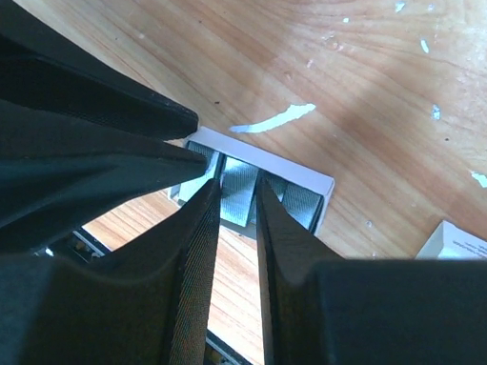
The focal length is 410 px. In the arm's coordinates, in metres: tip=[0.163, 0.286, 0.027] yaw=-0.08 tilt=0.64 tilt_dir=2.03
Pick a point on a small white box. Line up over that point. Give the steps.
Small white box: pixel (452, 243)
Going straight down, the gripper lands at: (239, 185)
Offset right in the picture ≈ 0.073 m
Offset up in the picture ≈ -0.007 m
Picture right, in the arm's axes = (cos(yaw), sin(yaw)) = (cos(-0.08), sin(-0.08)) = (0.997, -0.080)
Picture up, in the arm's axes = (-sin(yaw), cos(yaw)) = (0.080, 0.997)
Move = offset right × picture right + offset up × picture up = 0.073 × (0.997, -0.080) + (-0.007) × (0.080, 0.997) = (0.072, -0.013) m
Target = tip + move = (0.163, 0.286) + (0.072, -0.013) = (0.235, 0.273) m
Distance to move = √(0.072² + (-0.013)²) = 0.073 m
Lined up before the move (within 0.02 m)? 0.073 ≥ 0.02, so no
